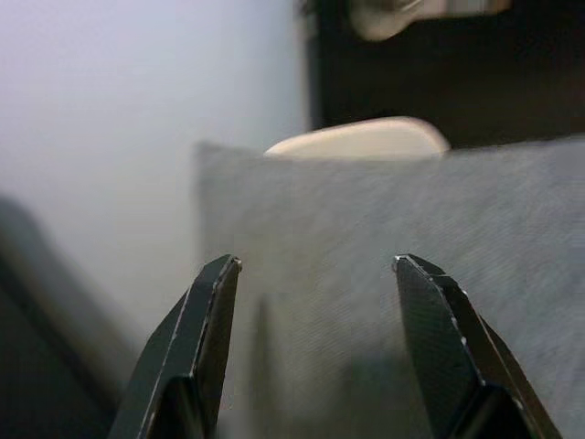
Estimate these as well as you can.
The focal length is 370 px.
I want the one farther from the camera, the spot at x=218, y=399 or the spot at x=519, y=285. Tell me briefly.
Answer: Farther: the spot at x=519, y=285
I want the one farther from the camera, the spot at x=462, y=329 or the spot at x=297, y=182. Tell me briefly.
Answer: Farther: the spot at x=297, y=182
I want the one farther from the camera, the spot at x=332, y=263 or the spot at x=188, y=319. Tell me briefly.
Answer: Farther: the spot at x=332, y=263
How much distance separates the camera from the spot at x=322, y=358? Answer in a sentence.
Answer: It's roughly 143 millimeters from the lens.
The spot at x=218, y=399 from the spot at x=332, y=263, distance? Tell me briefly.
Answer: Just about 76 millimeters.
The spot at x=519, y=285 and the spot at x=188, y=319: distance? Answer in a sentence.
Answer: It comes to 98 millimeters.
